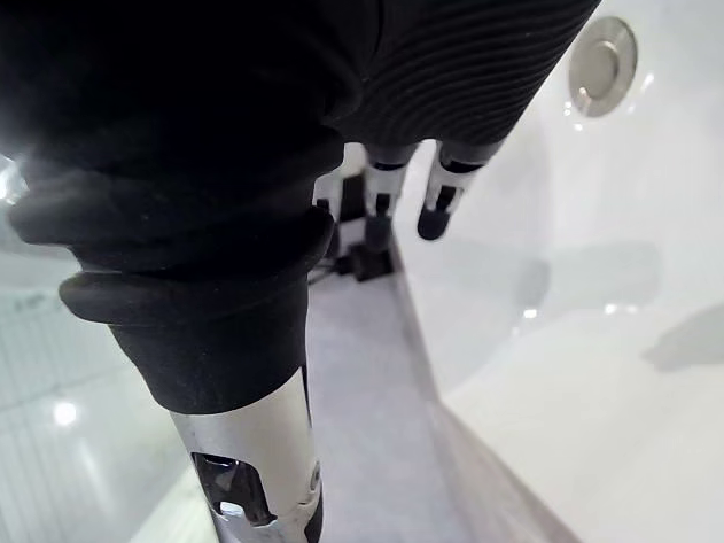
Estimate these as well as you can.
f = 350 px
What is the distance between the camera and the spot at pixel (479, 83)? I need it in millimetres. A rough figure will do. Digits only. 100
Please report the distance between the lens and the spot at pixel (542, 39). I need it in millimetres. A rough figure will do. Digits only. 83
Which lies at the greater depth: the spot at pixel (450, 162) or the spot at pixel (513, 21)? spot at pixel (450, 162)
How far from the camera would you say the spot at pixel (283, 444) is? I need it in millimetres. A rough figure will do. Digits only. 75
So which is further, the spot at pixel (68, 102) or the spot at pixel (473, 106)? spot at pixel (473, 106)
